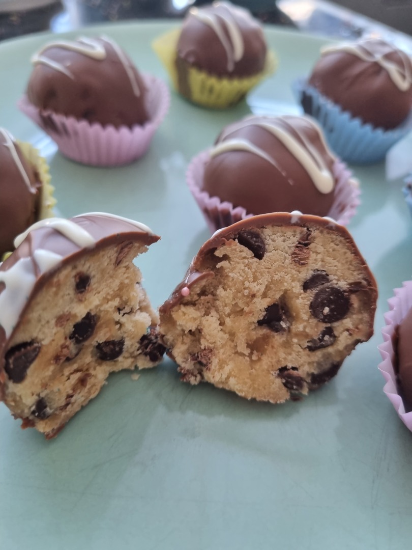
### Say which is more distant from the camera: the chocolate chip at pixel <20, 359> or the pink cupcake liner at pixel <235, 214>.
pink cupcake liner

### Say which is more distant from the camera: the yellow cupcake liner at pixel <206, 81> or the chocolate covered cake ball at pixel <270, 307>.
yellow cupcake liner

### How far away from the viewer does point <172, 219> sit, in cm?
19.6

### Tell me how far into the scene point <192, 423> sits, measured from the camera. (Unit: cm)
14.6

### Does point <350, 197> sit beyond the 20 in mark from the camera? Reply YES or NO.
NO.

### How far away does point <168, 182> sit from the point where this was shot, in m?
0.208

